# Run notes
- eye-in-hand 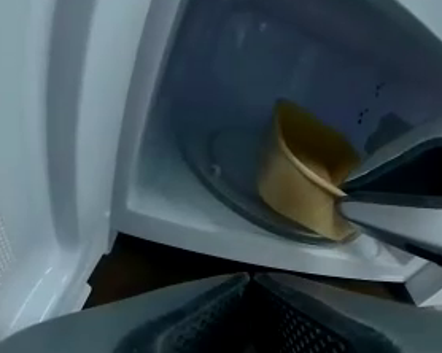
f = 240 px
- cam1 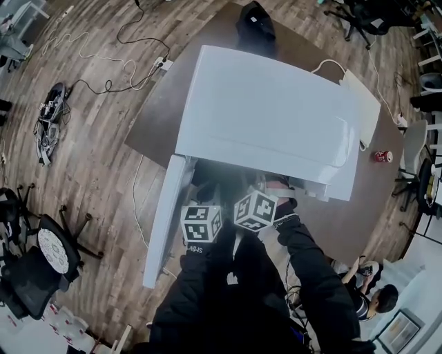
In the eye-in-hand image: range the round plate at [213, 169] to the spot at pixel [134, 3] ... 16.6 cm.
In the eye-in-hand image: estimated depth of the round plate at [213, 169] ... 22.5 cm.
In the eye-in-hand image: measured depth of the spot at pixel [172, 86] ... 30.0 cm.
